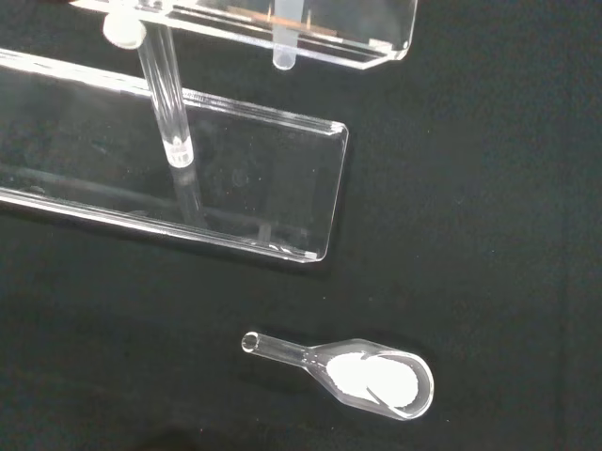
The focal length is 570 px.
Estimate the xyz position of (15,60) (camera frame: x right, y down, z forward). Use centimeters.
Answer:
(-18.7, -10.8, 37.5)

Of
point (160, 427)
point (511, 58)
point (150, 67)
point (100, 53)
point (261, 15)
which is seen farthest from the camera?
point (511, 58)

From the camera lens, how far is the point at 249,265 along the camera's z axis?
0.343 m

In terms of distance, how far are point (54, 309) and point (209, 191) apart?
0.363 ft

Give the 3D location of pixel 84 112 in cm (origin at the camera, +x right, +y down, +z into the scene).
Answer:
(-13.9, -7.3, 36.7)

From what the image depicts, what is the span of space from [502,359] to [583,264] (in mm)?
86

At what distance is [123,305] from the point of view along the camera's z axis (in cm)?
32.7

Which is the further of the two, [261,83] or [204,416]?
[261,83]

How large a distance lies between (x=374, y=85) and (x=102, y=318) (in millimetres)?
233

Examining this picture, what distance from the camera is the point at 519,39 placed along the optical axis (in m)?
0.426

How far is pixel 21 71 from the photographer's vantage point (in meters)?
0.373

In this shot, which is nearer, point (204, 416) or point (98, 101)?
point (204, 416)

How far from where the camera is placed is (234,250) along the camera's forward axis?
13.60 inches

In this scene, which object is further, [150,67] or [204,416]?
[204,416]

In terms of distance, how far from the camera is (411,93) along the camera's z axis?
1.311 ft

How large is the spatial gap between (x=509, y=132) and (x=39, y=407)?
1.099 feet

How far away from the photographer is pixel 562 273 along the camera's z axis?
36.3 cm

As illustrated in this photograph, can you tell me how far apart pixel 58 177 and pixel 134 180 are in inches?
1.73

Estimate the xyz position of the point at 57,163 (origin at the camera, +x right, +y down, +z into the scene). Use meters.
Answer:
(-0.150, -0.038, 0.353)

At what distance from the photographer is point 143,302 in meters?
0.329

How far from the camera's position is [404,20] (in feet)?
0.600

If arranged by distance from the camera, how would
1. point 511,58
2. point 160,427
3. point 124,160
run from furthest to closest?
point 511,58 → point 124,160 → point 160,427

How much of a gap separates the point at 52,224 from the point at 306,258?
0.494 feet
